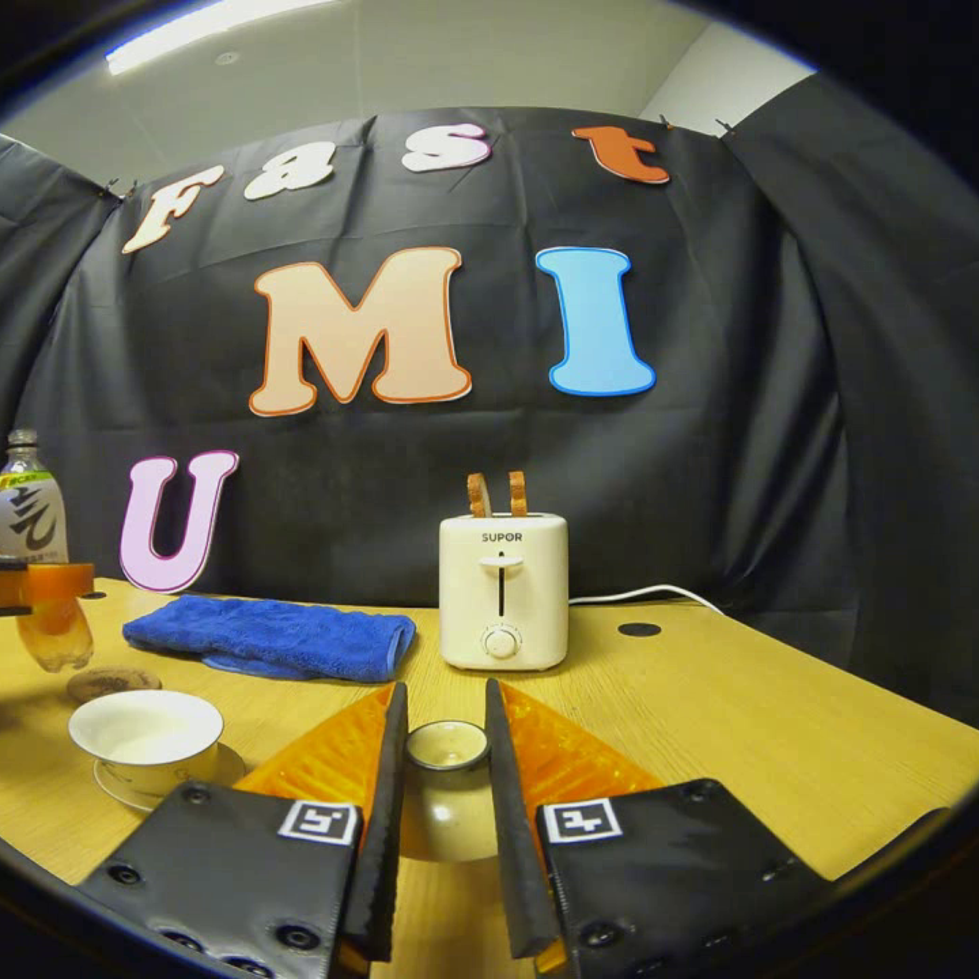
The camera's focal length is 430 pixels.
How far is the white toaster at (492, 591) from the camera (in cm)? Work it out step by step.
Actual size ≈ 13.1 cm
Opposite edges: (439, 591), (567, 591)
Size in the image = 567 − 439 = 128 px
Depth = focal length × actual size ÷ size in the image = 430 × 13.1 ÷ 128 = 44.0 cm
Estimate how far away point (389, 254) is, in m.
0.680
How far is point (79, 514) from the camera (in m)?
0.747
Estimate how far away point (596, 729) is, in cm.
28.6
